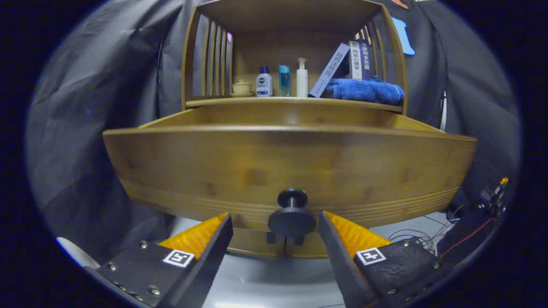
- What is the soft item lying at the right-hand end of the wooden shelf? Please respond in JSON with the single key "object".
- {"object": "blue towel"}
- I need to know which of the point at (343,193) and the small pot at (241,87) is farther from the camera.
- The small pot at (241,87) is further.
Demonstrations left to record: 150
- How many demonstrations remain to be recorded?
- 150 demonstrations
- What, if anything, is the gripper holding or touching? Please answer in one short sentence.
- The gripper's fingers are positioned on either side of a round black knob.
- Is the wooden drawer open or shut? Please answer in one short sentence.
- The wooden drawer is open.
- What's the depth to the blue towel at (364,90) in cm?
- I'd say 30.8 cm.
